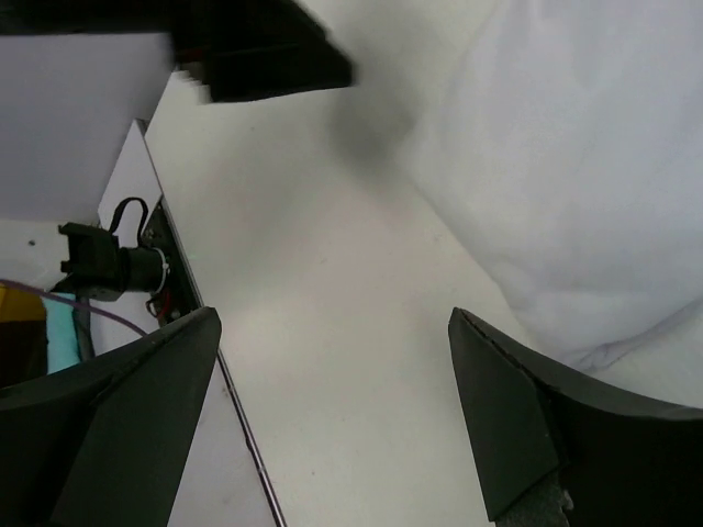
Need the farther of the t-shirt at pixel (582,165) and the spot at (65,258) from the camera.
The spot at (65,258) is more distant.
